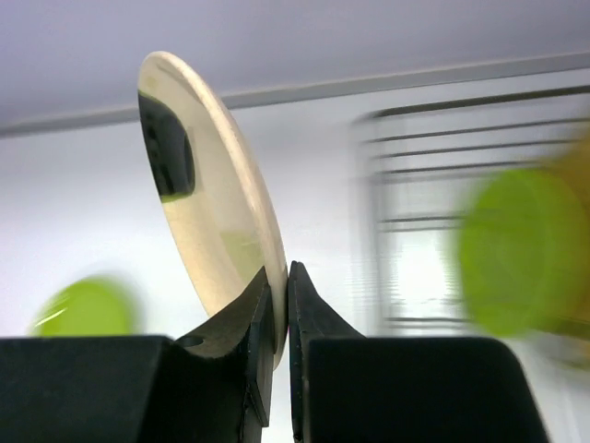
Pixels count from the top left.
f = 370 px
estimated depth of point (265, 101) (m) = 0.550
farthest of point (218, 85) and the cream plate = point (218, 85)
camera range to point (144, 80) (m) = 0.172
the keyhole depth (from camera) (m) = keyhole not visible
